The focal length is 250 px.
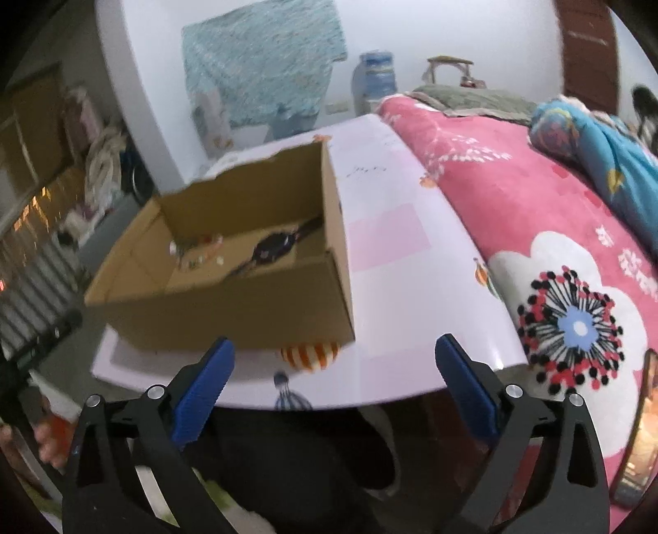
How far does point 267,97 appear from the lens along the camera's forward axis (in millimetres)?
1634

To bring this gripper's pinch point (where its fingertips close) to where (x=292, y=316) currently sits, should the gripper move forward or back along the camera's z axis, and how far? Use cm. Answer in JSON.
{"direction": "forward", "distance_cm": 5.8}

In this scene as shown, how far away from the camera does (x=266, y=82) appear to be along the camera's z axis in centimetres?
153.9

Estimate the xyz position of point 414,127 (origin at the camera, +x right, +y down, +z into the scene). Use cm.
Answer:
(18.2, -33.4, 50.3)

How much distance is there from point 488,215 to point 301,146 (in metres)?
0.245

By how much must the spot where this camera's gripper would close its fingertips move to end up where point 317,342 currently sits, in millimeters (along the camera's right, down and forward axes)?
(-18, 29, 93)

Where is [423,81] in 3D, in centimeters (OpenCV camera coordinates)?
(71.0, -154.4, 154.6)

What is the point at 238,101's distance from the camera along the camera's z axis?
63.61 inches

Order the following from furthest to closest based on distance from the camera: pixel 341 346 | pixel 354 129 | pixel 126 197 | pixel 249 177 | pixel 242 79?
pixel 242 79
pixel 126 197
pixel 354 129
pixel 249 177
pixel 341 346

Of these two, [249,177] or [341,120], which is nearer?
[249,177]

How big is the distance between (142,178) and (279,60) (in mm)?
1488

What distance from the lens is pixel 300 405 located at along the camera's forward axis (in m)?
0.193

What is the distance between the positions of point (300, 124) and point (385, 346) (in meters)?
2.028

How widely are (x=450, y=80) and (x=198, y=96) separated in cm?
205.6

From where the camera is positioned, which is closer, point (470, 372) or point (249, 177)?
point (470, 372)

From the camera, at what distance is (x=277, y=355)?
23.0 cm

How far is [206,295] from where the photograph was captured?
6.44 inches

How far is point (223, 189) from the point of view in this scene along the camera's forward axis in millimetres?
328

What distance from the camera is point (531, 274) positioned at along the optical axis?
0.615ft

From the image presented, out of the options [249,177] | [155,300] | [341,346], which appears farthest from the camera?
[249,177]

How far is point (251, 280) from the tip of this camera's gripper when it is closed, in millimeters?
67

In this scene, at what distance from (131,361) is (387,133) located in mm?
684

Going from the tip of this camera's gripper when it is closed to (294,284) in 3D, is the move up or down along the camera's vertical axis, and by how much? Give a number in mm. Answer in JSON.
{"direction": "up", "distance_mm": 28}

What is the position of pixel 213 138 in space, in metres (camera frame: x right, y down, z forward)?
(-1.002, -1.078, 1.685)

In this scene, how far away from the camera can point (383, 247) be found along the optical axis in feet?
0.968

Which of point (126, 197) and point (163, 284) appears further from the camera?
point (126, 197)

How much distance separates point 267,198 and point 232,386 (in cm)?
25.3
